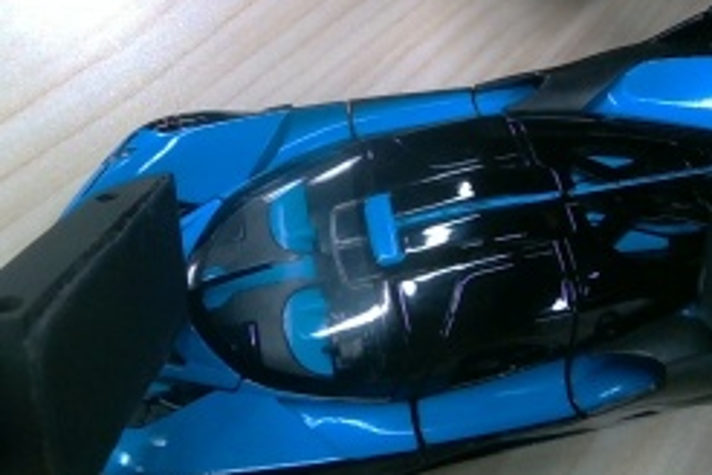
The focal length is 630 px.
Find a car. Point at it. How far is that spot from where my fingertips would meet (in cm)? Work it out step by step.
Where the fingertips would meet: pixel (435, 209), depth ≈ 11.4 cm
Car: pixel (444, 238), depth ≈ 9.4 cm
Forward = object depth - fingertip depth = 9.4 - 11.4 = -2.0 cm
Right of the fingertips ≈ 0.0 cm
Down from the fingertips ≈ 0.3 cm
Distance = sqrt(forward^2 + right^2 + down^2) = sqrt((-2.0)^2 + 0.0^2 + 0.3^2) = 2.0 cm
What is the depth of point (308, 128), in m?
0.115
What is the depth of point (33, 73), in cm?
14.8
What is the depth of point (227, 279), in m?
0.100
